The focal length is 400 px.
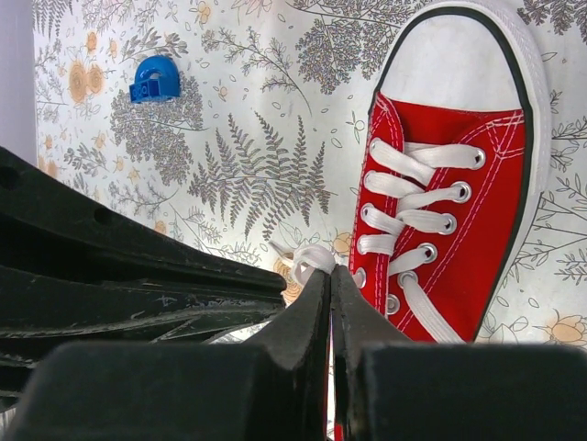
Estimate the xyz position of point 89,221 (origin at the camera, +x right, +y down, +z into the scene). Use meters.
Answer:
(-0.074, 0.001, 0.153)

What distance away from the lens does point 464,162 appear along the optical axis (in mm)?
170

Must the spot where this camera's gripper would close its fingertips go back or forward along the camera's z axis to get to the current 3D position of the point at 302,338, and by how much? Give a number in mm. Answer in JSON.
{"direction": "back", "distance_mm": 68}

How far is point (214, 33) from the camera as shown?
1.070ft

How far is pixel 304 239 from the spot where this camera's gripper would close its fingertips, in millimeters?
145

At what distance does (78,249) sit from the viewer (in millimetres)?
151

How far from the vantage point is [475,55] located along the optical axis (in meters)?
0.162

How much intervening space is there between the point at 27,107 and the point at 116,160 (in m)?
0.271

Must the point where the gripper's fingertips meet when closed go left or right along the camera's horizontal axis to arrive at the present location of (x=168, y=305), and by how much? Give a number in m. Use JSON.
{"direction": "left", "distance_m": 0.061}

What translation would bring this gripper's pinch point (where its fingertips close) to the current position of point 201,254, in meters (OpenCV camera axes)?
(-0.053, -0.006, 0.022)

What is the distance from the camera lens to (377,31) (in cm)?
23.6

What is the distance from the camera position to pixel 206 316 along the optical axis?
0.535 feet

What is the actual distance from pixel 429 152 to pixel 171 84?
0.259m

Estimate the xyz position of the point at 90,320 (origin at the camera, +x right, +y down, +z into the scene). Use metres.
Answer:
(-0.068, 0.034, 0.140)

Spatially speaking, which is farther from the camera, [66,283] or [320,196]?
[320,196]

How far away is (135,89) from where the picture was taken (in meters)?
0.371

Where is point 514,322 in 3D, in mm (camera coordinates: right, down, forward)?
(121, 56, 205)

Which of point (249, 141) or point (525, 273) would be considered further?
point (249, 141)

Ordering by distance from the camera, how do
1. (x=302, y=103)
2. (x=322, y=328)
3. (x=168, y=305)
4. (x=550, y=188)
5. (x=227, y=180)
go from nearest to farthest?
(x=322, y=328) < (x=168, y=305) < (x=550, y=188) < (x=302, y=103) < (x=227, y=180)

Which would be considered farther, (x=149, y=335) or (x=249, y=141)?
(x=249, y=141)

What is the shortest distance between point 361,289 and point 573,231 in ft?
0.357

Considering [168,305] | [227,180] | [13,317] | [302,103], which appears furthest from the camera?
[227,180]

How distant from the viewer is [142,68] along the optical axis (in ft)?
1.206

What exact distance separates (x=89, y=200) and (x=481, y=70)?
166 mm

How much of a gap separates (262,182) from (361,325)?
0.771 ft

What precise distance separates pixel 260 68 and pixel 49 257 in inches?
7.96

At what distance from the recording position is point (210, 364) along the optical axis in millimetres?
34
